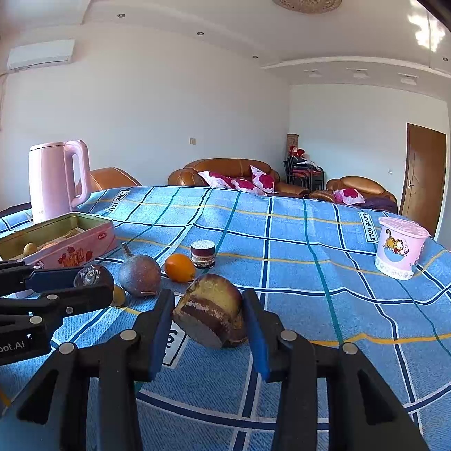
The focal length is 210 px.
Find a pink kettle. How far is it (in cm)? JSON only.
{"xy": [54, 198], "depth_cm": 42.0}
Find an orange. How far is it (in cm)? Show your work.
Location: (179, 268)
Opposite edges: (167, 274), (192, 262)
Span in the image = √((192 − 167)² + (274 − 262)²) = 28 px
Actual span ≈ 3.4 cm
Depth = focal length × actual span ÷ span in the image = 210 × 3.4 ÷ 28 = 25.5 cm
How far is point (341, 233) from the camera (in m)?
0.372
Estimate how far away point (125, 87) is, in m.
1.941
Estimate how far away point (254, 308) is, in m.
0.097
